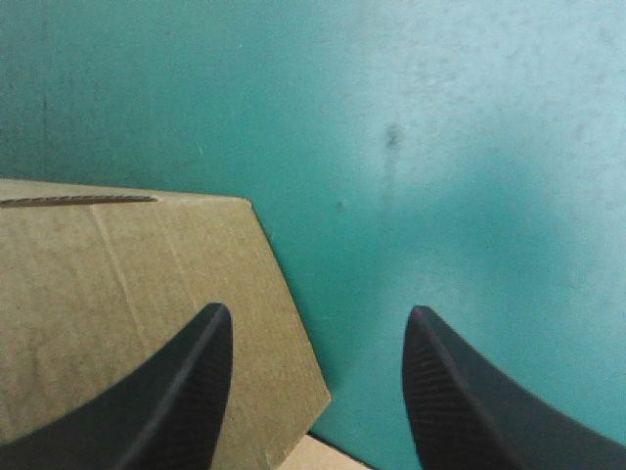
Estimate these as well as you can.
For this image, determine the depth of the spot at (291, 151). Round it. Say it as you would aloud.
Twenty-two centimetres.

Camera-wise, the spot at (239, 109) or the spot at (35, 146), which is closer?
The spot at (239, 109).

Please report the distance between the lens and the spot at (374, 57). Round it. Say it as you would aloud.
Twenty centimetres.

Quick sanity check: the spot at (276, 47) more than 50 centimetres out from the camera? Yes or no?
No.

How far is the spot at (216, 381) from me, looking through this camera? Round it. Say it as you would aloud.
Eleven centimetres.

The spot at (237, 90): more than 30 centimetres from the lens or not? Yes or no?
No.

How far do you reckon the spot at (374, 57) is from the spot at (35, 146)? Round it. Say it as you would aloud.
Twenty centimetres.

